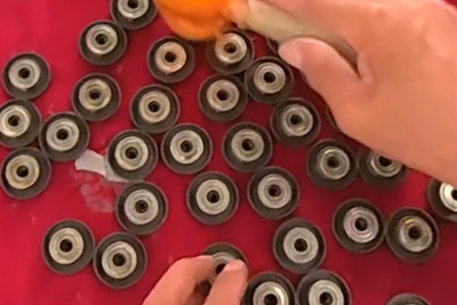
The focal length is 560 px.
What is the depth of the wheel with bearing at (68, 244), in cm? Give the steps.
Endpoints: (68, 220), (68, 275)
Real size: about 3.5 cm
Size in the image = 275 - 220 = 55 px
Depth = focal length * real size / size in the image = 560 * 3.5 / 55 = 35.6 cm
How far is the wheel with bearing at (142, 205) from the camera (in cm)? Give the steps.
Endpoints: (141, 181), (141, 236)
Real size: about 3.5 cm
Size in the image = 236 - 181 = 55 px
Depth = focal length * real size / size in the image = 560 * 3.5 / 55 = 35.6 cm
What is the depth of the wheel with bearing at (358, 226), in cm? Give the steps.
Endpoints: (358, 199), (358, 253)
Real size: about 3.4 cm
Size in the image = 253 - 199 = 54 px
Depth = focal length * real size / size in the image = 560 * 3.4 / 54 = 35.3 cm
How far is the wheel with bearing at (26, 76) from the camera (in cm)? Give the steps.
Endpoints: (2, 76), (51, 76)
Real size: about 3.2 cm
Size in the image = 51 - 2 = 49 px
Depth = focal length * real size / size in the image = 560 * 3.2 / 49 = 36.6 cm
